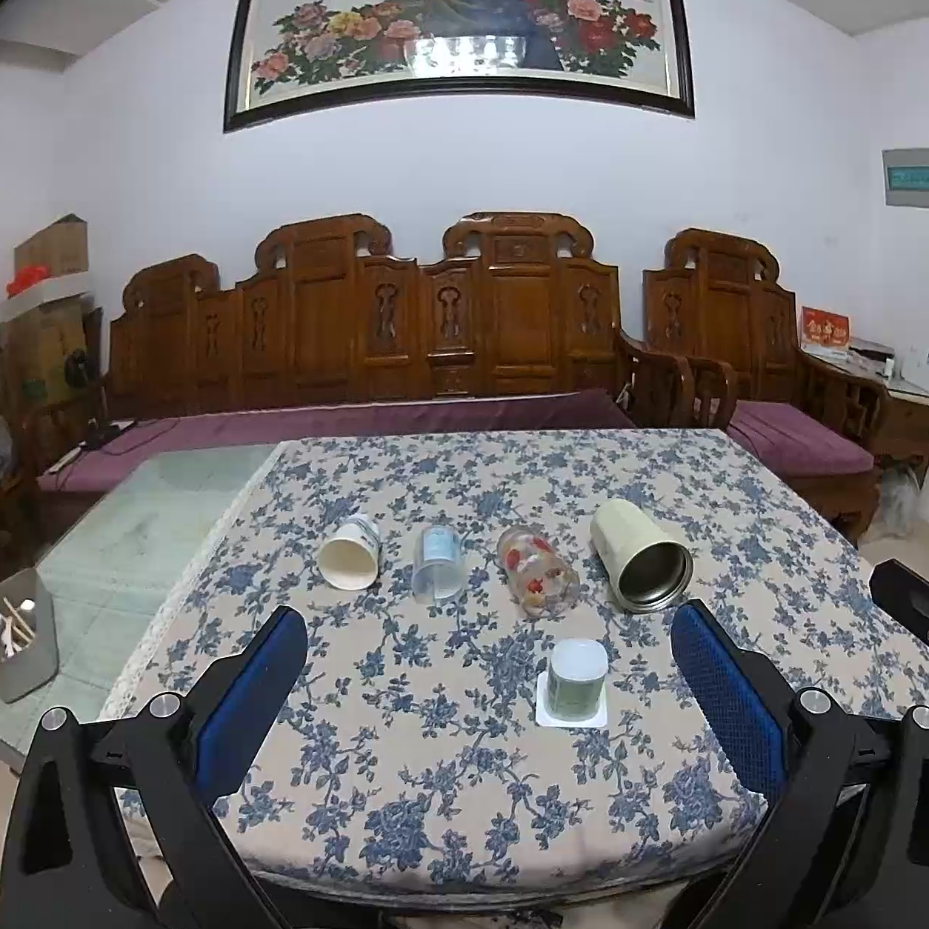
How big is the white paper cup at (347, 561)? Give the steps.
Actual size ≈ 9.2 cm
Endpoints: (346, 590), (351, 514)
Size in the image = √((351 − 346)² + (590 − 514)²) = 76 px
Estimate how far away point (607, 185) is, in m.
1.370
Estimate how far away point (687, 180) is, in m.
1.346
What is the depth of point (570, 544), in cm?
59.4
